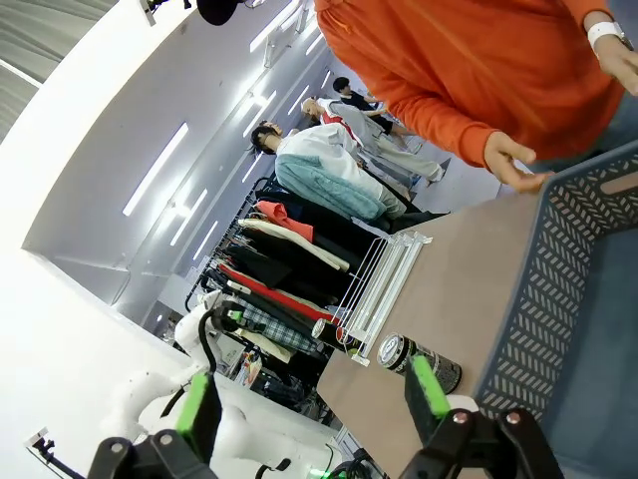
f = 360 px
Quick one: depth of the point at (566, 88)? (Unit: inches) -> Looks like 15.0 in.
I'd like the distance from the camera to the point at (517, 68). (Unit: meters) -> Close to 0.384 m.
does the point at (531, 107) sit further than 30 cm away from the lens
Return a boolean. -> true
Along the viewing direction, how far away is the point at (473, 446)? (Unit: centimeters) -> The depth is 8.2 cm.
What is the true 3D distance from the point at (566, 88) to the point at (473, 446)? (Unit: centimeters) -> That's roughly 51.0 cm.
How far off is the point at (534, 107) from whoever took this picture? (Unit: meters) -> 0.419 m from the camera.
